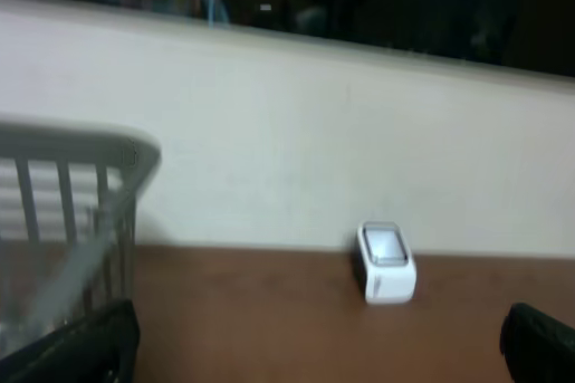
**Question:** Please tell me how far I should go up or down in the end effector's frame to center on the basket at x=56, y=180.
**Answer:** down by 7.2 cm

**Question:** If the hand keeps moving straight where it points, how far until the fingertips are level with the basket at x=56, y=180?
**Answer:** 25.8 cm

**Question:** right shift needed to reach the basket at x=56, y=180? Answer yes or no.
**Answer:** no

